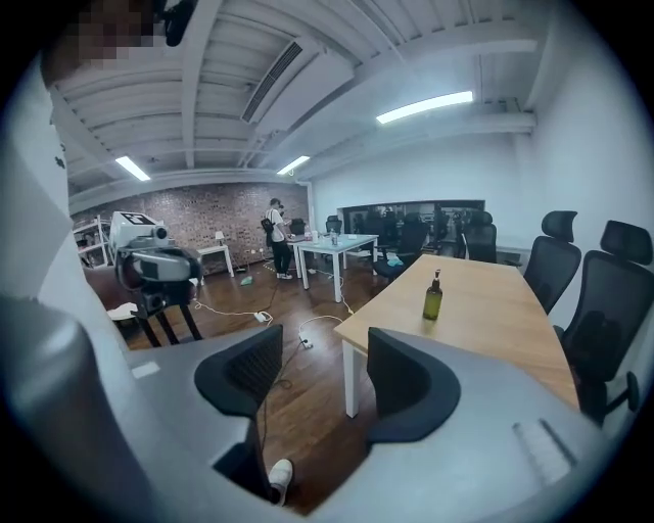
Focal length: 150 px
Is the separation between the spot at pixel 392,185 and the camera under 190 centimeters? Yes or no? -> No.
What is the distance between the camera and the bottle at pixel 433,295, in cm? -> About 43 centimeters.
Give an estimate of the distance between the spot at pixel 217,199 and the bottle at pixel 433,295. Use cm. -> About 401 centimeters.
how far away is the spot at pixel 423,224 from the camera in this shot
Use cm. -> About 149 centimeters.
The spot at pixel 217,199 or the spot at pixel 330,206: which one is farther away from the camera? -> The spot at pixel 330,206.
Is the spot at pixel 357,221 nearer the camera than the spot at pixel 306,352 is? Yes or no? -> No.
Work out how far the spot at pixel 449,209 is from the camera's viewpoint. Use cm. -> About 208 centimeters.
